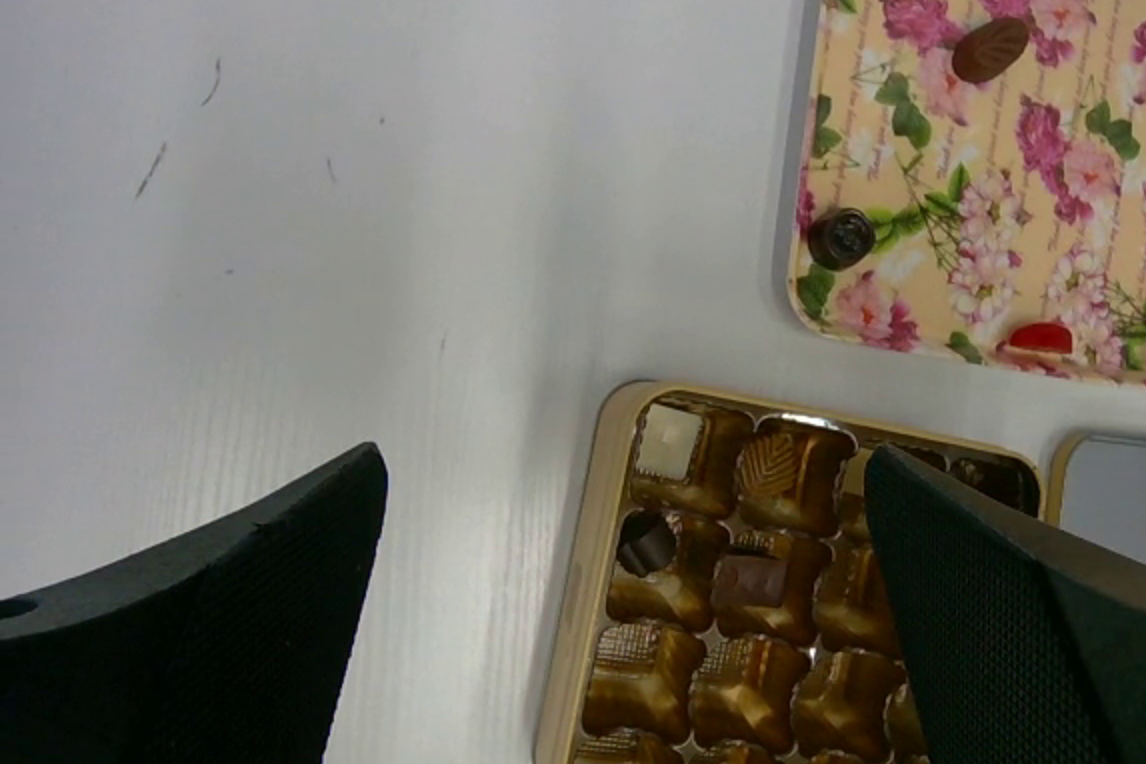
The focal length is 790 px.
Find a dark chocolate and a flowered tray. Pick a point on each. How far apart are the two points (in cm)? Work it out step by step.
Dark chocolate: at (647, 541), depth ≈ 31.1 cm
Flowered tray: at (1033, 195), depth ≈ 37.9 cm
Gap across the image ≈ 24.3 cm
Depth gap = 37.9 - 31.1 = 6.8 cm
Distance = √(gap across the image² + depth gap²) = √(24.3² + 6.8²) = 25.2 cm
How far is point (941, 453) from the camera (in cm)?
31.8
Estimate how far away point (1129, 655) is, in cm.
7.1
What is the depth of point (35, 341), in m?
0.286
